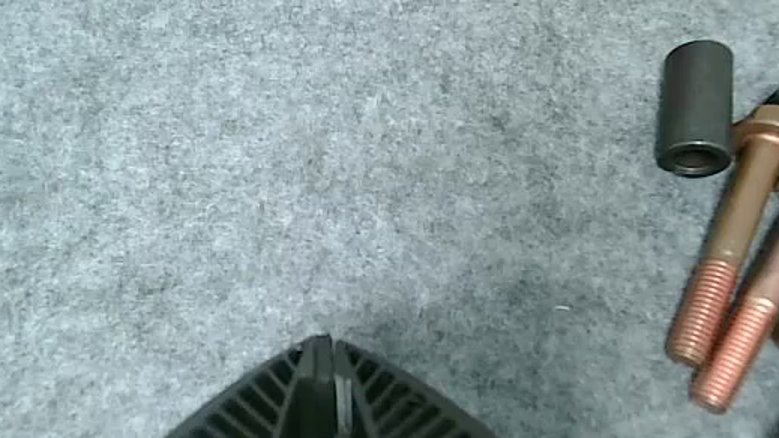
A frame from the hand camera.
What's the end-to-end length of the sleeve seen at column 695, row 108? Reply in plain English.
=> Lengthwise, the sleeve seen at column 695, row 108 comes in at around 38 mm.
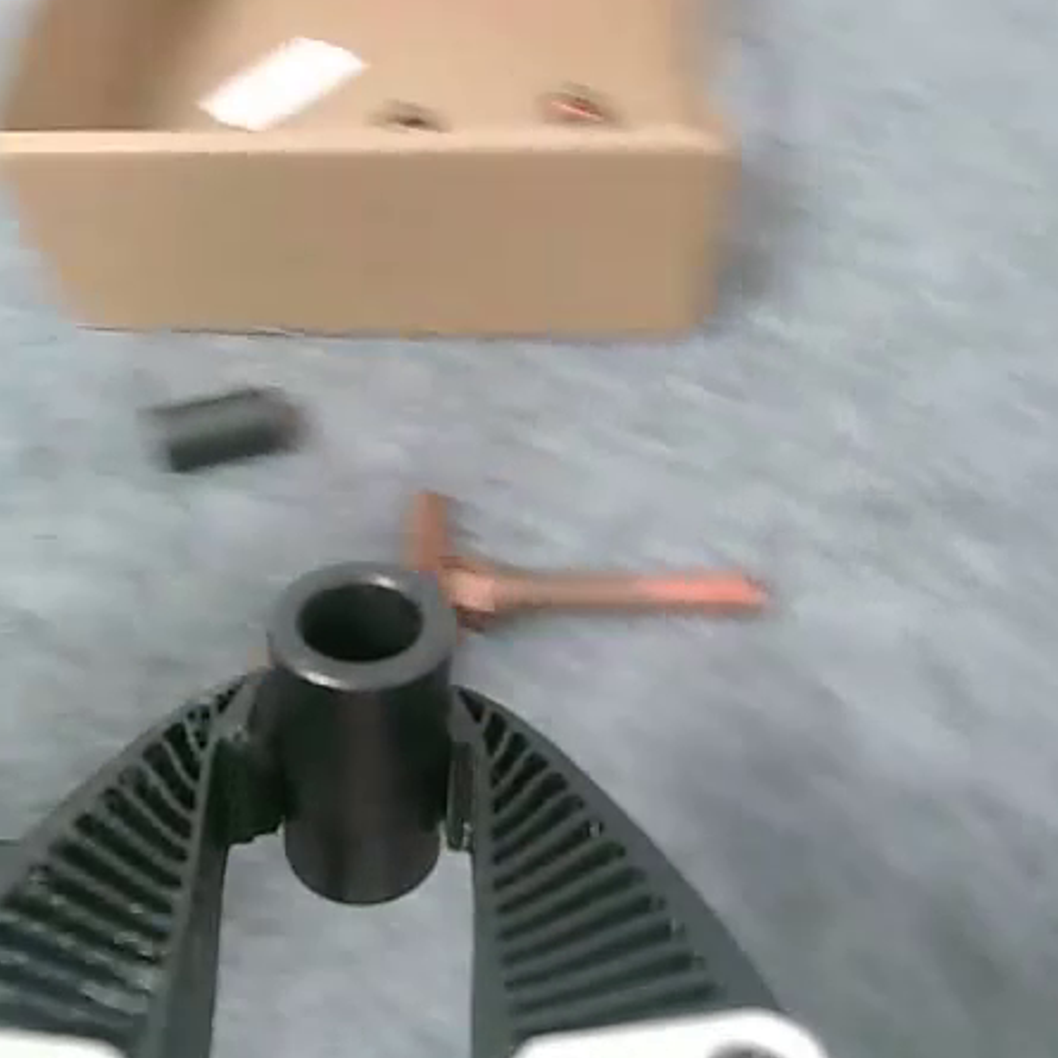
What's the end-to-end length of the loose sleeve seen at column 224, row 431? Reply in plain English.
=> Lengthwise, the loose sleeve seen at column 224, row 431 comes in at around 38 mm.
